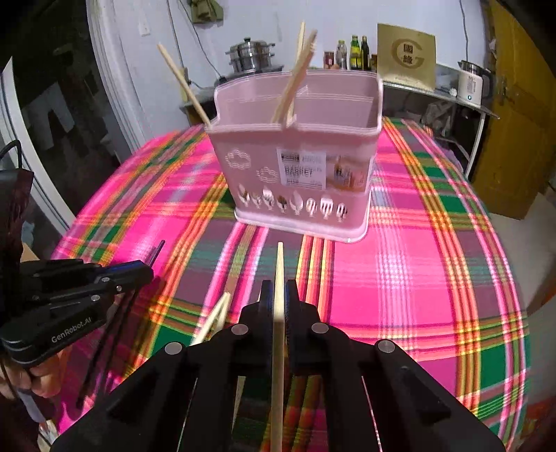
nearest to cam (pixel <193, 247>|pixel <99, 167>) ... pixel <193, 247>
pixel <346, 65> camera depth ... 0.975 m
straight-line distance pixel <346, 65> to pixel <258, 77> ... 1.266 m
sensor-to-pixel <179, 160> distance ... 0.384 m
